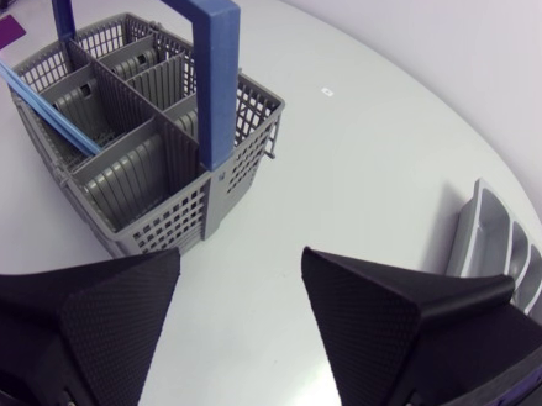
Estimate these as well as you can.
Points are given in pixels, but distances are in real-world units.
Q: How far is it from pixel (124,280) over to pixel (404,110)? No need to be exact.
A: 51 centimeters.
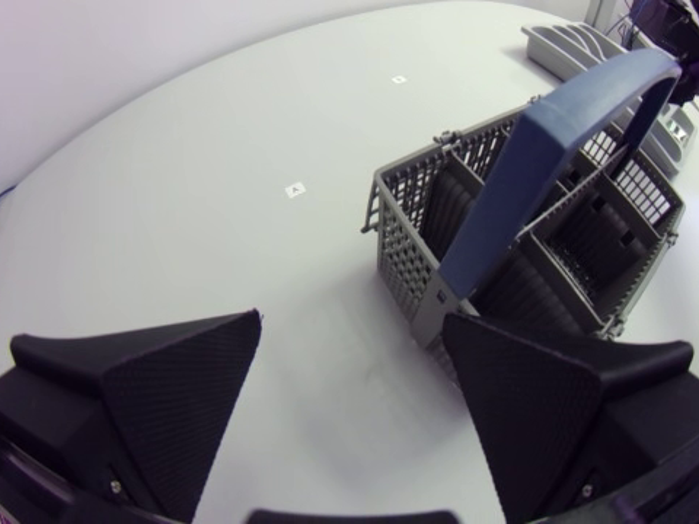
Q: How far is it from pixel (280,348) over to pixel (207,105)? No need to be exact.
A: 36 centimeters.
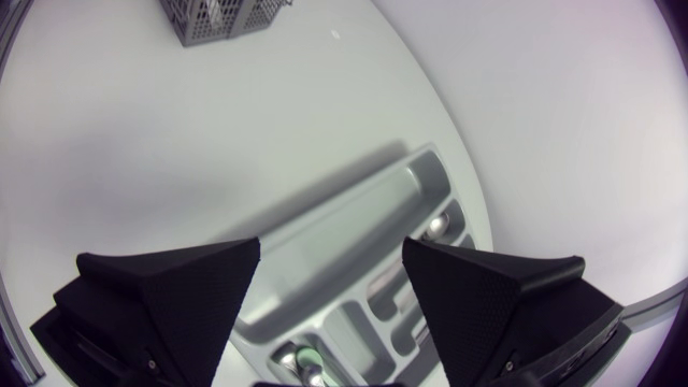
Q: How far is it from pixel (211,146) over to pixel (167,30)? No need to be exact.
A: 19 centimeters.
